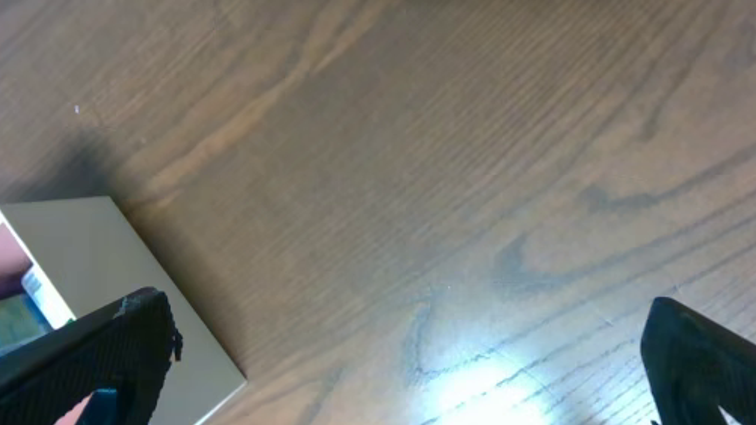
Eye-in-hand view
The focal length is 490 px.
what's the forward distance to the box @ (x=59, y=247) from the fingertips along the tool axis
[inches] ~7.7in.
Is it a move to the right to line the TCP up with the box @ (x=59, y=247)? Nope.
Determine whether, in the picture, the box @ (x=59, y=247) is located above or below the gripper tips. Above.
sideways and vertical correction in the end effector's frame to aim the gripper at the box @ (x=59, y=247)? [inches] Left by 9.0in, down by 4.7in.
